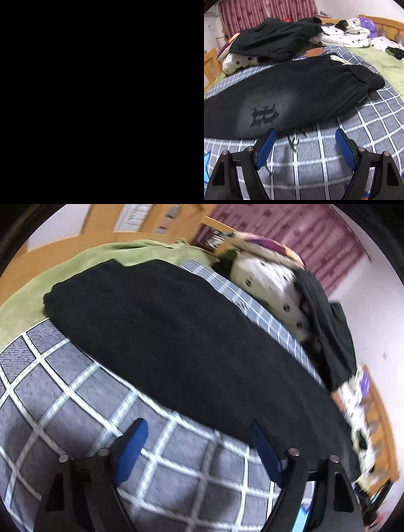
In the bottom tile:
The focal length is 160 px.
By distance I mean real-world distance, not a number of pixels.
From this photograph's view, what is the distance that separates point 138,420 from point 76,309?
0.128 m

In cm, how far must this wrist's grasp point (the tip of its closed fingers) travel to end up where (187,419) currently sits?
1.0

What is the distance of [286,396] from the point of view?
0.673ft

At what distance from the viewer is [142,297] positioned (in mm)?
161

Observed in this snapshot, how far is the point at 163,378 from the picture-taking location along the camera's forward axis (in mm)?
133

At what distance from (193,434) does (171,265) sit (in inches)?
13.22

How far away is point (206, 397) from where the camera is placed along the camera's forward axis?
144 mm

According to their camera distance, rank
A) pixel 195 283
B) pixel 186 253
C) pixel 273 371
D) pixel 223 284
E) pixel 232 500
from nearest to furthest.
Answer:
pixel 232 500 → pixel 273 371 → pixel 195 283 → pixel 223 284 → pixel 186 253

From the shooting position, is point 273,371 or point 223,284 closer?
point 273,371

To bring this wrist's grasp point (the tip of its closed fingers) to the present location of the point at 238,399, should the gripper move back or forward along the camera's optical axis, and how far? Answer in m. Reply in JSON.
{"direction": "forward", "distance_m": 0.029}

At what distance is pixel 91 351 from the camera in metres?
0.109

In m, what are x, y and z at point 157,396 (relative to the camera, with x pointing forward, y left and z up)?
(0.125, 0.035, -0.014)

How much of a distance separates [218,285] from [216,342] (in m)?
0.272

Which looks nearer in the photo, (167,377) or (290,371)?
(167,377)

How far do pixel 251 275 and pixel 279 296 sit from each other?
0.125 metres

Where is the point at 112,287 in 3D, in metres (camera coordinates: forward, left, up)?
(0.139, 0.102, 0.108)

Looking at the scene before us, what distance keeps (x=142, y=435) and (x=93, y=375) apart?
62 mm

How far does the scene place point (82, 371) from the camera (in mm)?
97

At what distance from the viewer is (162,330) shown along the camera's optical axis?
0.501 feet

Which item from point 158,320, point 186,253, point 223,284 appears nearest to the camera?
point 158,320

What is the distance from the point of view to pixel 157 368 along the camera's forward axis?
13.4cm

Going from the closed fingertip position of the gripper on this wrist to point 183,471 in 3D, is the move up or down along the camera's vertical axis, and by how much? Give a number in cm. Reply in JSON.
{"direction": "down", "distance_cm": 3.4}

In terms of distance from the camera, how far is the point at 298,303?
17.48 inches

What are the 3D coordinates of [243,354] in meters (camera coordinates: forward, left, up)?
(0.199, -0.058, 0.033)

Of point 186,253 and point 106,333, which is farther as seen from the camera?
point 186,253

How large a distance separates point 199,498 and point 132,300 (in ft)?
0.667

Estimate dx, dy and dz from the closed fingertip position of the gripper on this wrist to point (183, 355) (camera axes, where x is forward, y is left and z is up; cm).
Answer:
(2.1, 1.5, 5.8)
